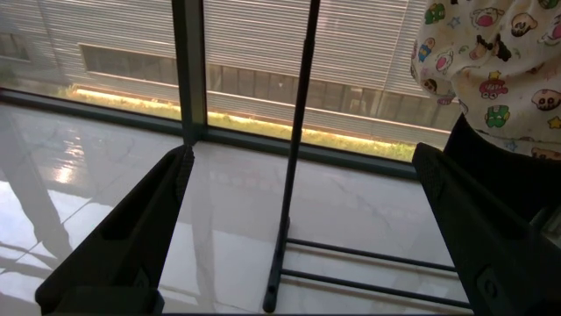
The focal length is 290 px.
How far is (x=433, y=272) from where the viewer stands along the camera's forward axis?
831 millimetres

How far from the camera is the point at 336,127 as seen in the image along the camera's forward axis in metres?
1.379

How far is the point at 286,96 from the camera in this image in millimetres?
1388

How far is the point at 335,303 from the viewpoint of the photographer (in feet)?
2.348

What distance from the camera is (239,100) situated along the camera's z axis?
55.65 inches

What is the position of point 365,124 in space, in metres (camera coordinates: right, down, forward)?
(0.414, -0.163, 1.359)

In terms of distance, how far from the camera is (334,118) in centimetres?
137.3

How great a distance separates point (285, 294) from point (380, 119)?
37.06 inches

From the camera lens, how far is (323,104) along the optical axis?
1368mm

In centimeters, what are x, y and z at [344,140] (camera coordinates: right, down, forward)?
(31.6, -9.0, 138.7)

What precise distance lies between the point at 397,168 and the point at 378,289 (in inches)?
25.50

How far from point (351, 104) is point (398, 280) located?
2.673ft

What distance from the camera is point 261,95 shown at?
4.605 feet

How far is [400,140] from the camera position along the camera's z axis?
4.440 feet

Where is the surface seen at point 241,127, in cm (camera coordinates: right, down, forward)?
(-18.6, -15.5, 144.0)

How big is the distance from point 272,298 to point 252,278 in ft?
0.241

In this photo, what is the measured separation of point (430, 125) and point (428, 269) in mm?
734
